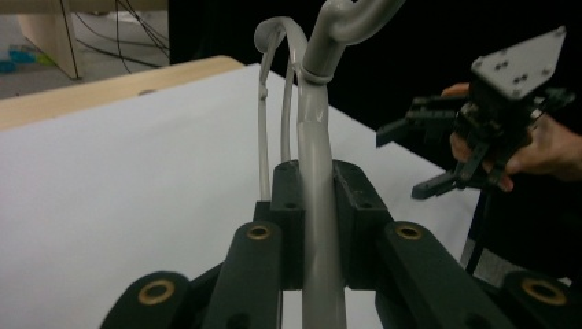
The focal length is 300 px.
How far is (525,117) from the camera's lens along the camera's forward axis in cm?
27.4

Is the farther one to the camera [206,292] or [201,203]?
[201,203]

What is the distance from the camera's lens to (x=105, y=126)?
39.0 cm

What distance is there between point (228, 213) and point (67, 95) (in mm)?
324

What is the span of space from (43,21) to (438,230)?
6.241 feet

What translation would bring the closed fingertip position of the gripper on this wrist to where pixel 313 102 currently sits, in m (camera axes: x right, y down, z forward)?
(0.000, -0.034, 0.012)

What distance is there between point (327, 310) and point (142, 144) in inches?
14.76

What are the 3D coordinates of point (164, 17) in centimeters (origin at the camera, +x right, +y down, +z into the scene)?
(-81.4, -94.5, 189.3)

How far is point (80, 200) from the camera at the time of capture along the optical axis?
0.30 m

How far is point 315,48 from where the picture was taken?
0.11m

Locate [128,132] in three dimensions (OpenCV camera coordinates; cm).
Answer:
(-21.7, -4.3, 39.5)

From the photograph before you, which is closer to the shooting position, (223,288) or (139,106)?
(223,288)

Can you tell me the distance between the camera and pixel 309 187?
0.10 metres

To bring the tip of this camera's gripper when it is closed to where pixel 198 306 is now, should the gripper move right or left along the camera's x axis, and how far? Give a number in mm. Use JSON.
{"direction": "left", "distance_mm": 29}

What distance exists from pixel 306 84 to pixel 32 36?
2.11 metres

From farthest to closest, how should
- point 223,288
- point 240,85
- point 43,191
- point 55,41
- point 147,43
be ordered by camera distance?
point 147,43
point 55,41
point 240,85
point 43,191
point 223,288

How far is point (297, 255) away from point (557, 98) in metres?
0.32

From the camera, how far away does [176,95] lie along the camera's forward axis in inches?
19.13

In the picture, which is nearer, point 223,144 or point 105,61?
point 223,144

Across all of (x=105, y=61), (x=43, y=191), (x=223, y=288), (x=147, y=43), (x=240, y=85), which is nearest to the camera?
(x=223, y=288)

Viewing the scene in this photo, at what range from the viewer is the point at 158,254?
28.3cm

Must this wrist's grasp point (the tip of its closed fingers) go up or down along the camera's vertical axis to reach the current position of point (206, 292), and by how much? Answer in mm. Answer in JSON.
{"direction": "down", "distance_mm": 21}

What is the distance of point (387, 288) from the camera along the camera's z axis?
7.1cm

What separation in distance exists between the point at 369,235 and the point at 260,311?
0.04m

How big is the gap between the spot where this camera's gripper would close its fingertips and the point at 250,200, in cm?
25.9

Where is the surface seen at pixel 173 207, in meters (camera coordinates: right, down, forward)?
(-0.129, 0.047, 0.327)

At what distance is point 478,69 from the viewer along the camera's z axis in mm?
278
